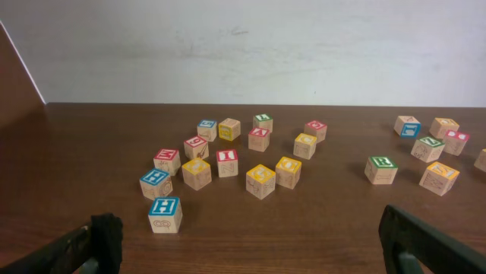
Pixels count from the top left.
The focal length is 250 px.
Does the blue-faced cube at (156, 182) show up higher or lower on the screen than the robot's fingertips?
Higher.
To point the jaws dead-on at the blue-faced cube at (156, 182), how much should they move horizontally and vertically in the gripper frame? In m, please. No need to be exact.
Left: 0.12 m / down: 0.13 m.
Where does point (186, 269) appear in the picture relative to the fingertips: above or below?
Below.
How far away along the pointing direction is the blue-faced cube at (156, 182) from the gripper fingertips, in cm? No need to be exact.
20 cm.
